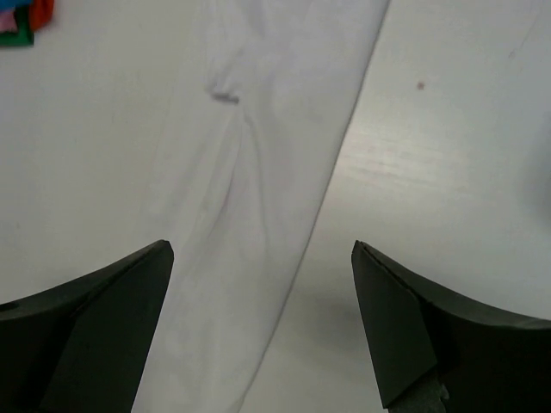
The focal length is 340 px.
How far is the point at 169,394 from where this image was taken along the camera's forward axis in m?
0.389

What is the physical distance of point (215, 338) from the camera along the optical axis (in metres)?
0.368

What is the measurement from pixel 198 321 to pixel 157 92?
0.867ft

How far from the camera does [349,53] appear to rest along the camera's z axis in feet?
1.040

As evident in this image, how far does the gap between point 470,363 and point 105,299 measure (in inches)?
3.47

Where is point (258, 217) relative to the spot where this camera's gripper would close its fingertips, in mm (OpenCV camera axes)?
(-11, -11, 200)

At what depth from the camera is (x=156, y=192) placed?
1.276 feet

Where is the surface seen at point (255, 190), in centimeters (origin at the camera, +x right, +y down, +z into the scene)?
(-2.1, -2.2, 35.0)

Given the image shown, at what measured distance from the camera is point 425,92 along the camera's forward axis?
29.7cm

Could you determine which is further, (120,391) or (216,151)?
(216,151)

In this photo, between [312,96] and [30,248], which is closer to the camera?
[312,96]

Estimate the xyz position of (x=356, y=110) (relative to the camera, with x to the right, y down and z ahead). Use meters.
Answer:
(0.076, -0.095, 0.316)

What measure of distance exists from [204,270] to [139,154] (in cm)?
15.7

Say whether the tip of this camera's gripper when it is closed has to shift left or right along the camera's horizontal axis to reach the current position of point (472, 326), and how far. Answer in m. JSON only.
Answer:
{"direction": "right", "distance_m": 0.042}

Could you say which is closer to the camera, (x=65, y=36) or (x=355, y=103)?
(x=355, y=103)

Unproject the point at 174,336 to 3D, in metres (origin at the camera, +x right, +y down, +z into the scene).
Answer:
(-0.117, 0.144, 0.385)

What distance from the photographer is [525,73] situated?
0.273 metres

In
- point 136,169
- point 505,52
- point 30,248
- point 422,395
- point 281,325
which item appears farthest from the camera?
point 30,248

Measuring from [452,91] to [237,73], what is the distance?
0.208 metres

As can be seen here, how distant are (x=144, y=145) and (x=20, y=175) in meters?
0.211

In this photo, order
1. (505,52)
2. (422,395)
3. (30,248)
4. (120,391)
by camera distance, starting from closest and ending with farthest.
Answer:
(422,395)
(120,391)
(505,52)
(30,248)

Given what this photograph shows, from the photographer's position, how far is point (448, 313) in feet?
0.238

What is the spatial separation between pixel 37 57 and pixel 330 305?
489mm

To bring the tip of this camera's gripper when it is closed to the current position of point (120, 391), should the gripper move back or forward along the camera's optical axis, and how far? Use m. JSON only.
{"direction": "back", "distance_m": 0.047}

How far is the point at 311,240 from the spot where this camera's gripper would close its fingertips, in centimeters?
18.8

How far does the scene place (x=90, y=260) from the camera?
16.63 inches

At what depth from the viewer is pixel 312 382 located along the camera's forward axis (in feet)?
1.100
